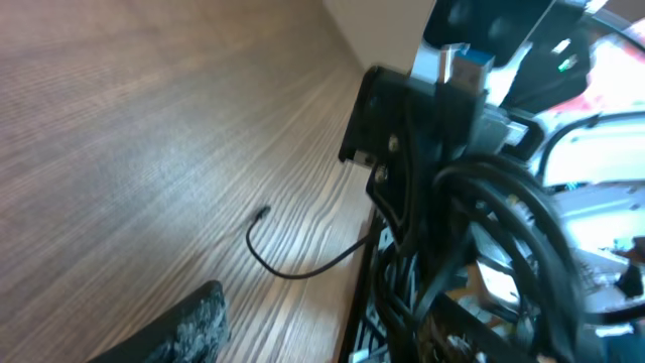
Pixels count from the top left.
range to the surface at (377, 33)	0.805 meters
the surface at (256, 106)-the surface at (42, 116) closer to camera	the surface at (42, 116)
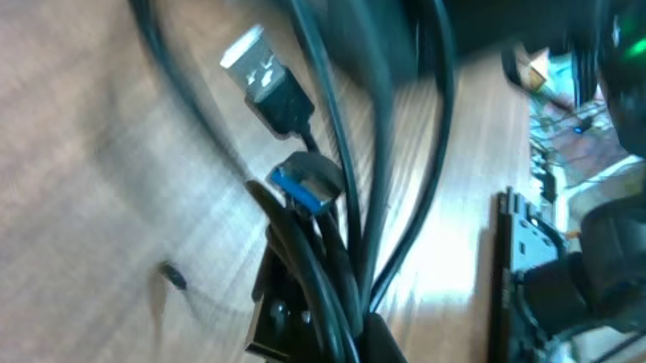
range to the surface at (596, 225)	0.321 meters
the surface at (142, 278)-the surface at (592, 240) closer to camera	the surface at (142, 278)
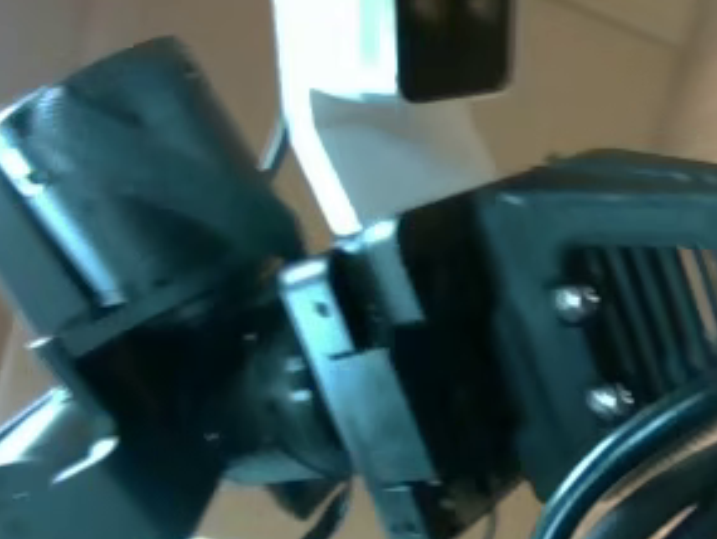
range to the surface at (605, 250)	0.144 meters
